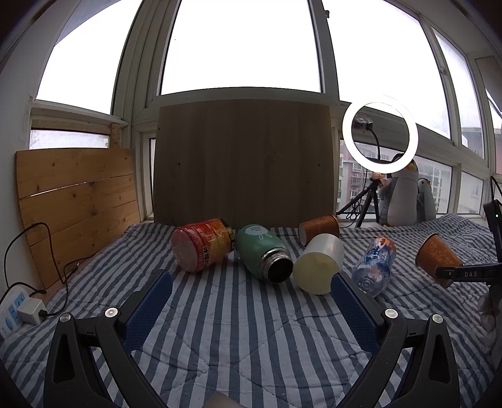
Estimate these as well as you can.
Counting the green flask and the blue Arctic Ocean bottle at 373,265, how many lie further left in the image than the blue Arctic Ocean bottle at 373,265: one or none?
One.

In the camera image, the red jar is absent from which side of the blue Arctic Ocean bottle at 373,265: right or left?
Right.

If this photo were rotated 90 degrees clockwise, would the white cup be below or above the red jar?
Below.

